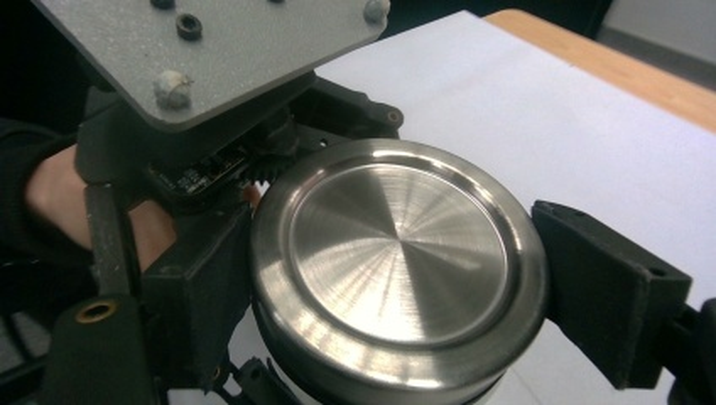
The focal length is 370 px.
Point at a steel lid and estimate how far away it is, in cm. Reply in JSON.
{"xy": [401, 269], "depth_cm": 7.8}
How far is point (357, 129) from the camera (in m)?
0.15
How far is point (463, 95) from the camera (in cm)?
42.0
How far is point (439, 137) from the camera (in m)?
0.38
